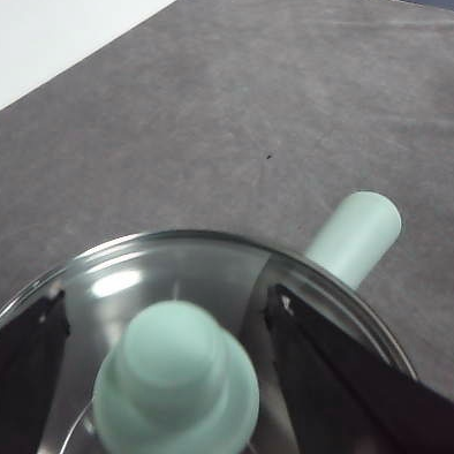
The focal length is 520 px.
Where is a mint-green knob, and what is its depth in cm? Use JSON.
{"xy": [176, 381], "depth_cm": 13.7}
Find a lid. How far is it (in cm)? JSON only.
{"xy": [222, 272], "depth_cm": 22.1}
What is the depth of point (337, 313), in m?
0.199
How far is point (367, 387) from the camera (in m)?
0.078
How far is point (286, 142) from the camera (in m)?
0.499
